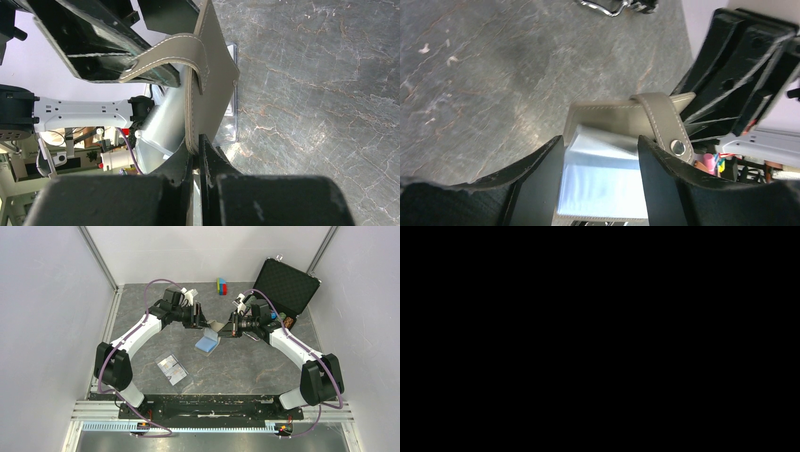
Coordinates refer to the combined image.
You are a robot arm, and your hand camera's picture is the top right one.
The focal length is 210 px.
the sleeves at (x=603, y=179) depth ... 19 cm.
